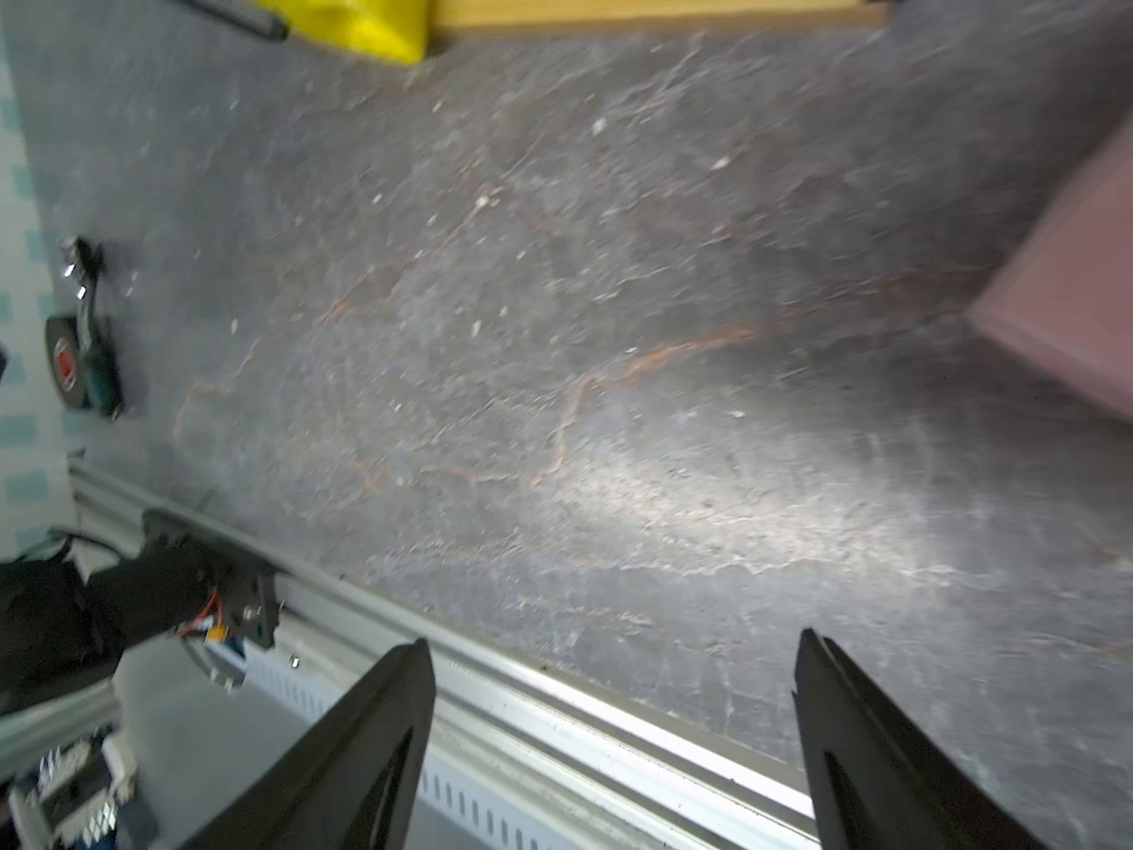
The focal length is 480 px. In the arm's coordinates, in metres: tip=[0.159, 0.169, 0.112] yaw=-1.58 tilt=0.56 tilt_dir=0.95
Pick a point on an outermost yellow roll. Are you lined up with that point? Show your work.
Outermost yellow roll: at (374, 27)
Going straight down, the gripper lands at: (734, 509)
Error right in the image ~ -0.157 m
Error up in the image ~ 0.187 m
Image right, in the arm's axes = (cos(yaw), sin(yaw)) = (cos(-1.58), sin(-1.58)) = (-0.009, -1.000)
Image up, in the arm's axes = (-sin(yaw), cos(yaw)) = (1.000, -0.009)
Move = error right * image right + error up * image up = -0.157 * (-0.009, -1.000) + 0.187 * (1.000, -0.009) = (0.188, 0.155) m
Goal = tip + move = (0.159, 0.169) + (0.188, 0.155) = (0.347, 0.324) m
Length of the move = sqrt(0.188**2 + 0.155**2) = 0.244 m
Lined up (within 0.02 m)? 0.244 >= 0.02, so no
